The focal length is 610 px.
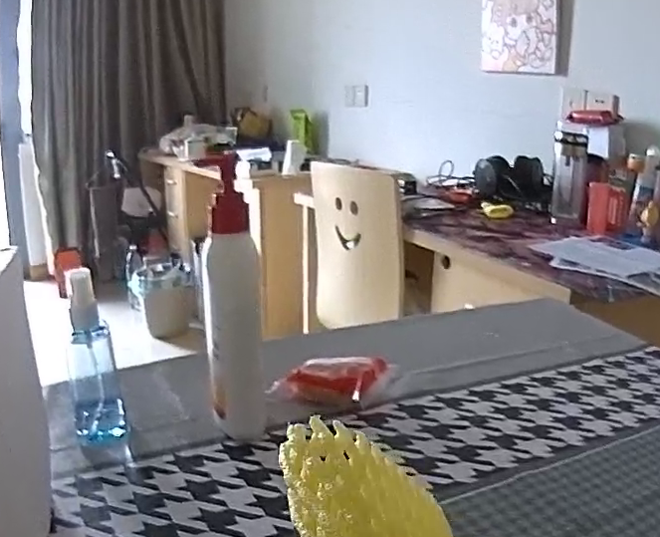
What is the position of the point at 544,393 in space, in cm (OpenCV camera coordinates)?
(18.6, 10.3, 50.2)

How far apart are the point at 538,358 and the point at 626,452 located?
179 millimetres

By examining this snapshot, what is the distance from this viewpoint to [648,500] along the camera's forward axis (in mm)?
347

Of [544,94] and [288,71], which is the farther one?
[288,71]

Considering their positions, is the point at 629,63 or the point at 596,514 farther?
the point at 629,63

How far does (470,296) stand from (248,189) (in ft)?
3.522

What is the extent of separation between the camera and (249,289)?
1.323 feet

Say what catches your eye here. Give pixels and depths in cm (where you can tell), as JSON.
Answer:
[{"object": "worktop", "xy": [591, 461], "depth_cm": 39.4}, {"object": "yellow foam net", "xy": [377, 521]}, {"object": "small blue spray bottle", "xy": [94, 382], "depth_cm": 40.4}, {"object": "tall white pump bottle", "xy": [233, 322], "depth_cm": 40.1}, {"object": "red packet", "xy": [337, 382], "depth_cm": 47.0}]

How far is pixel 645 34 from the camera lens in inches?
48.57

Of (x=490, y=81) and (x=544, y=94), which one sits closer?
(x=544, y=94)

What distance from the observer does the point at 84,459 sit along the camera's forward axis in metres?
0.392

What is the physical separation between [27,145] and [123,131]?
612 millimetres

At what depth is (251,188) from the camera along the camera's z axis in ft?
6.354

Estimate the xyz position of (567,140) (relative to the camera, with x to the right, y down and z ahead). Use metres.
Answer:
(0.512, -0.301, 1.266)

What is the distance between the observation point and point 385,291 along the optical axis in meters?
1.259

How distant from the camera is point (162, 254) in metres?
2.903

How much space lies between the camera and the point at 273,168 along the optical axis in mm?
2014

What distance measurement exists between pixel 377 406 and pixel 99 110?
3.471 meters
